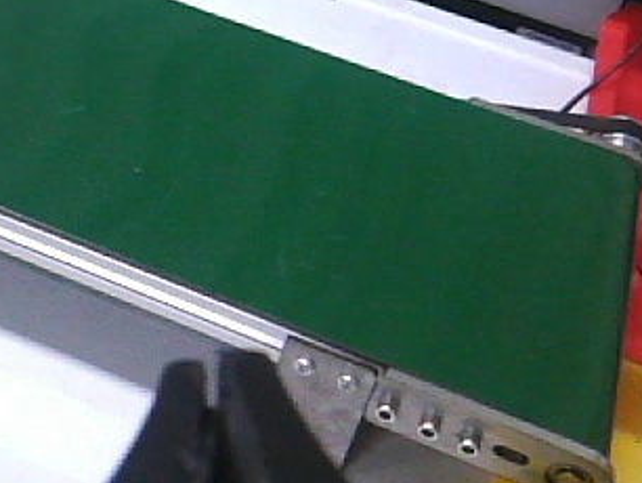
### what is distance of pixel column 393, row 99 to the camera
446 millimeters

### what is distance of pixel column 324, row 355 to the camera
359 millimeters

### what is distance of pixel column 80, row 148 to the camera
390 millimeters

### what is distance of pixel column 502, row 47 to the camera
602 millimeters

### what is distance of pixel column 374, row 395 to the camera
360 millimeters

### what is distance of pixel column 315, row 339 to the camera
359 millimeters

